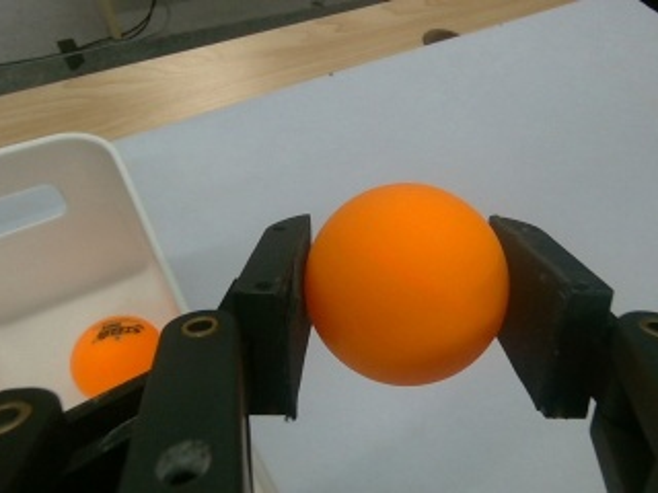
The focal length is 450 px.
What's the camera depth reading for the white bin at x=44, y=255? Answer in a sentence.
=> Seen from the camera, the white bin at x=44, y=255 lies at a depth of 225 millimetres.
Point x=101, y=282 is how far from the camera? Answer in a sentence.
=> From where the picture was taken, point x=101, y=282 is about 251 millimetres away.
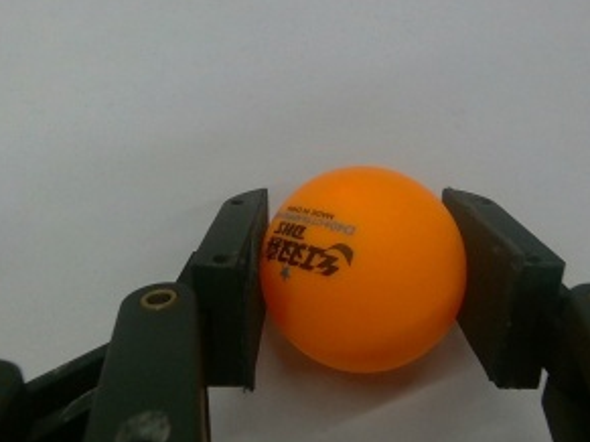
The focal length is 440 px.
What's the camera depth reading for the orange ping-pong ball at x=363, y=272? Answer in a sentence.
=> Seen from the camera, the orange ping-pong ball at x=363, y=272 lies at a depth of 63 millimetres.
Point x=580, y=155 is how far from the camera? Answer in a sentence.
=> From where the picture was taken, point x=580, y=155 is about 124 millimetres away.
